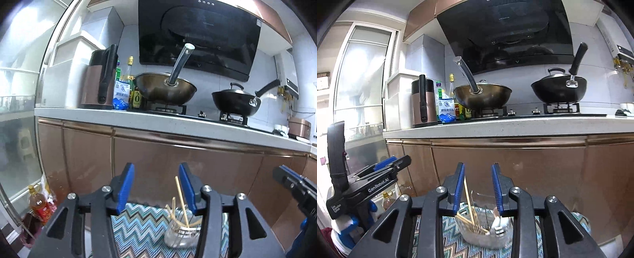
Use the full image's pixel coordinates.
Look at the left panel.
Depth check: which is nearer the camera, the zigzag-patterned cloth near (138, 224) or the spot at pixel (236, 68)?
the zigzag-patterned cloth near (138, 224)

From the camera, how far is the spot at pixel (108, 116)?
36.1 cm

Where along the depth axis is the spot at pixel (73, 165), counting from the camera?
42.8 cm

What is the depth value of the spot at pixel (61, 77)?
36.5 cm

how far away is the spot at pixel (187, 53) from the zigzag-patterned cloth near (138, 224)
54.1 cm

What depth does the camera see the spot at pixel (90, 40) at?
38.9 cm

Quick one: depth of the spot at pixel (187, 53)?
28.2 cm

How far does the camera sit from the spot at pixel (141, 165)?
38.6 cm

